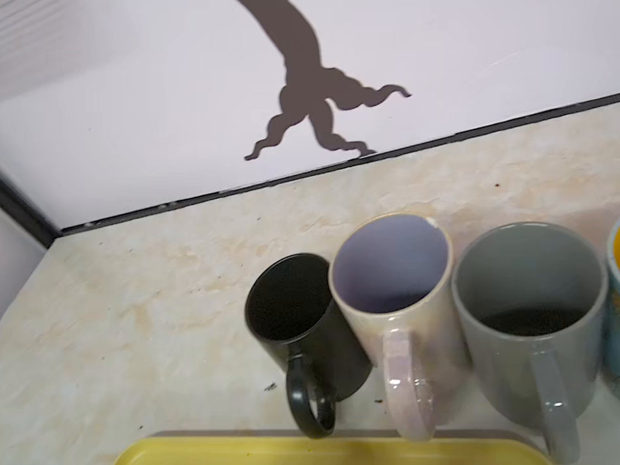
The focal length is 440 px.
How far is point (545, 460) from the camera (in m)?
0.274
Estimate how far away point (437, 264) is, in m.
0.325
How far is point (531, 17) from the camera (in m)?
0.470
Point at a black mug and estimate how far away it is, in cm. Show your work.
Position in the image: (322, 350)
Endpoints: (274, 263), (334, 405)
Span in the image = √((334 − 274)² + (405 − 263)²) = 154 px
True span ≈ 11.9 cm
Depth = focal length × true span ÷ span in the image = 440 × 11.9 ÷ 154 = 34.0 cm
